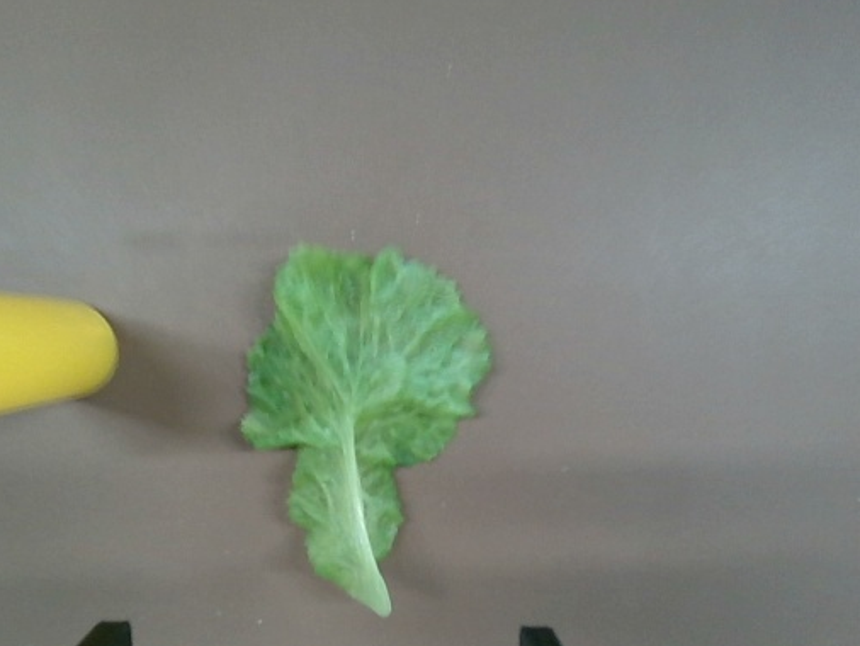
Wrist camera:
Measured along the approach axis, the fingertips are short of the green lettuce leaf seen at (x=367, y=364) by 16 centimeters.
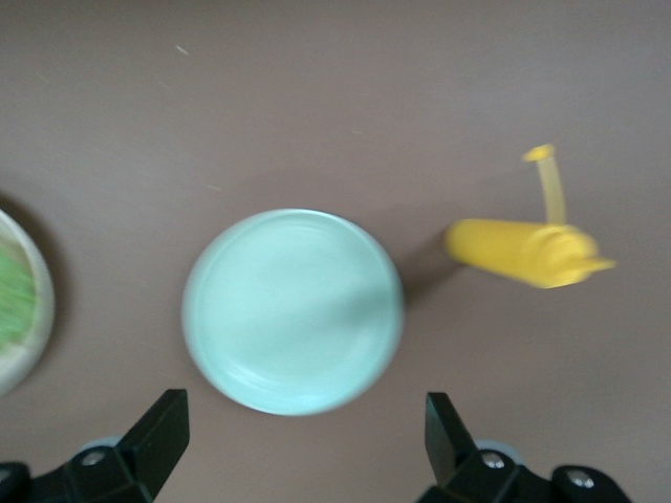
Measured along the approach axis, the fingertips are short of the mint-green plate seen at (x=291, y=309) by 24 centimeters.
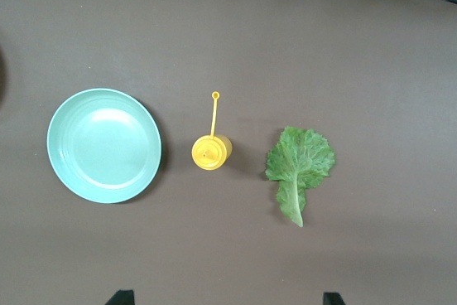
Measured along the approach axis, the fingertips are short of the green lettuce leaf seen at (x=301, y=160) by 41 centimeters.
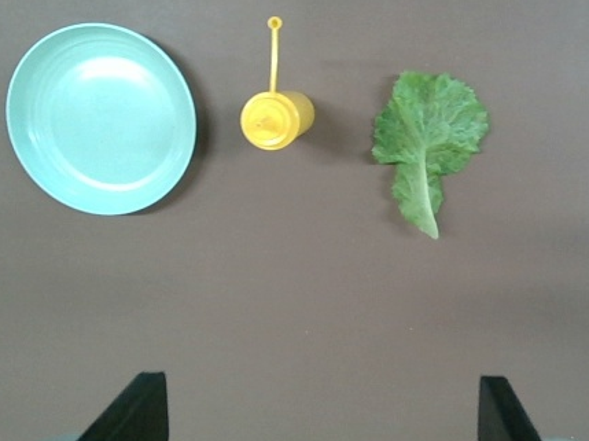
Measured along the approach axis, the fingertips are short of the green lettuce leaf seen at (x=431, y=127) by 40 centimeters.
